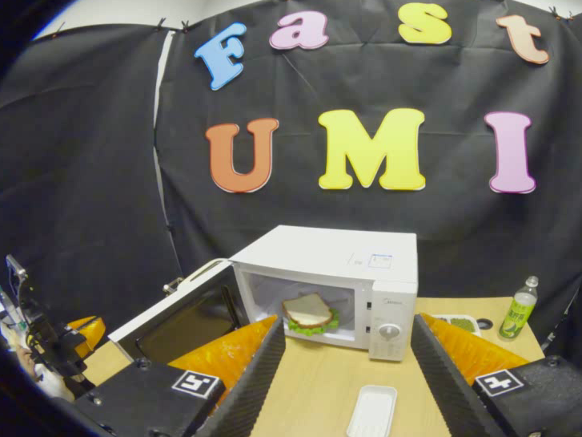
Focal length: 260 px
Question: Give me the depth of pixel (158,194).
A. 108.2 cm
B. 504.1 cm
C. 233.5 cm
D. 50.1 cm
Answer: A

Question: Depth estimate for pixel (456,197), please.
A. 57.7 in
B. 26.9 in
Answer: B

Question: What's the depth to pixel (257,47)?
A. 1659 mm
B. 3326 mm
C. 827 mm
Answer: C

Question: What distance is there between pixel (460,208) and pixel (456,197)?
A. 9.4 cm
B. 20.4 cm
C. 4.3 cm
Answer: C

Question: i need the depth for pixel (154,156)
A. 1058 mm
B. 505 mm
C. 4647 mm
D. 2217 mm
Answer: A

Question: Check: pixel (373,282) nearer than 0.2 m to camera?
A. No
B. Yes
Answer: A

